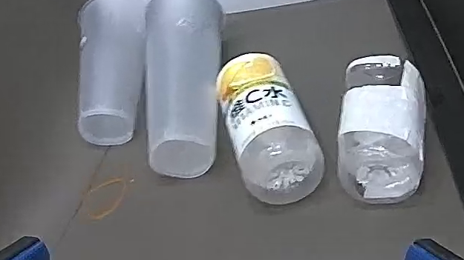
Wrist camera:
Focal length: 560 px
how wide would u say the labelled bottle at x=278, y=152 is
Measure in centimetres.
Approx. 5.4 centimetres.
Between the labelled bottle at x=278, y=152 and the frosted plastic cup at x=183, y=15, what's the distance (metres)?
Approx. 0.185 metres.
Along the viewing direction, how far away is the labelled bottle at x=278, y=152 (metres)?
Approx. 0.367 metres.
